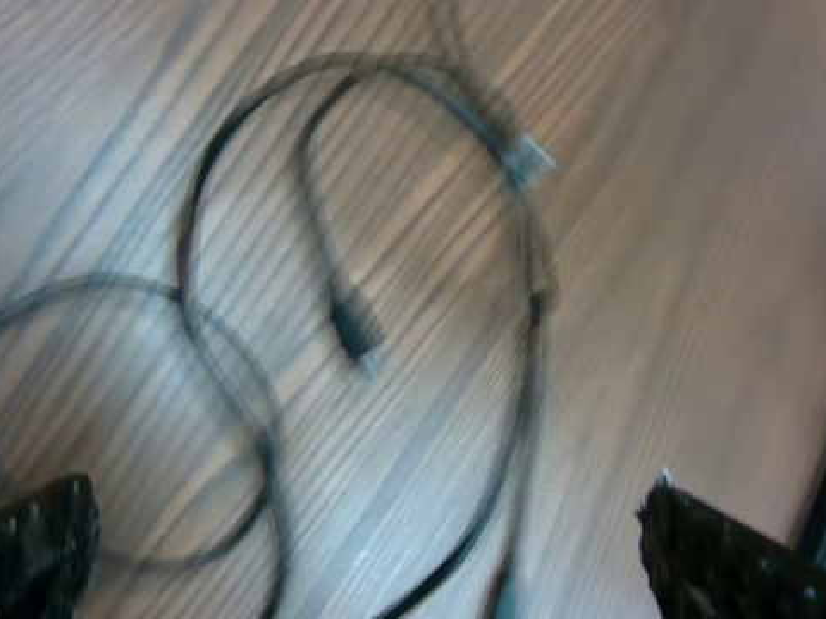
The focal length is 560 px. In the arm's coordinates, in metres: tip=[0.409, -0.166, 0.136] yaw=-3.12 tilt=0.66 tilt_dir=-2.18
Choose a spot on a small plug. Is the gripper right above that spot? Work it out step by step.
Small plug: at (355, 324)
Going straight down, the gripper lands at: (228, 412)
Offset right in the image ~ 0.055 m
Offset up in the image ~ 0.037 m
Image right, in the arm's axes = (cos(yaw), sin(yaw)) = (cos(-3.12), sin(-3.12)) = (-1.000, -0.022)
Image up, in the arm's axes = (-sin(yaw), cos(yaw)) = (0.022, -1.000)
Move = offset right * image right + offset up * image up = 0.055 * (-1.000, -0.022) + 0.037 * (0.022, -1.000) = (-0.054, -0.038) m
Goal = tip + move = (0.409, -0.166) + (-0.054, -0.038) = (0.355, -0.204) m
Distance to move = sqrt((-0.054)**2 + (-0.038)**2) = 0.066 m
Lined up (within 0.02 m)? 0.066 >= 0.02, so no
